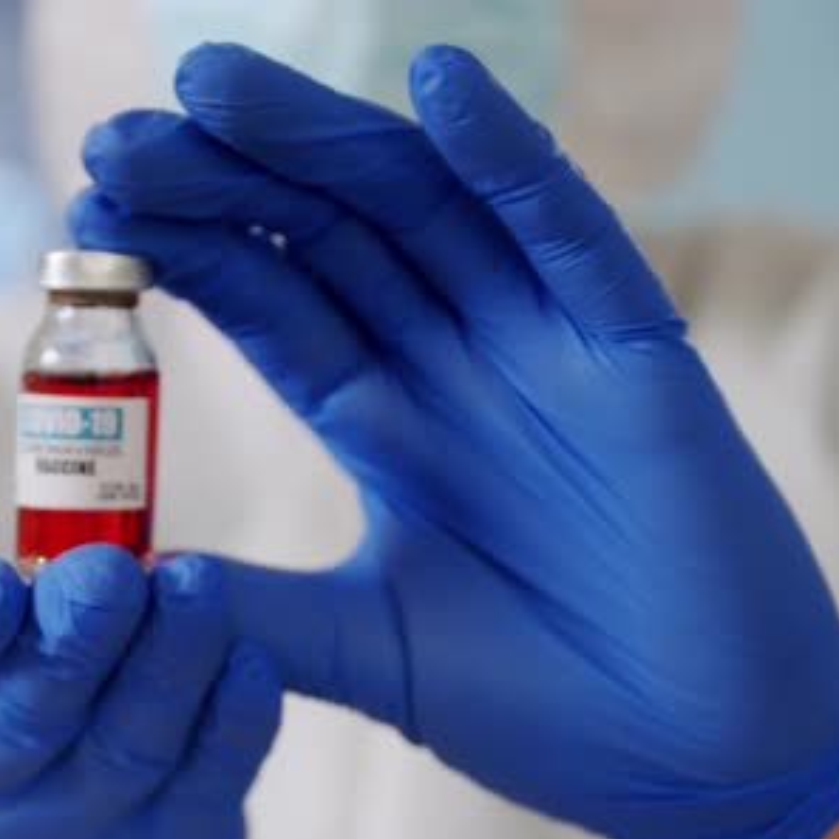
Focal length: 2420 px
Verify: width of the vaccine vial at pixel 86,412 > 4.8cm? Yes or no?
no
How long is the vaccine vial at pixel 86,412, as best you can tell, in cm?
5.2cm
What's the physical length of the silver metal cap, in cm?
1.9cm
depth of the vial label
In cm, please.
42.4cm
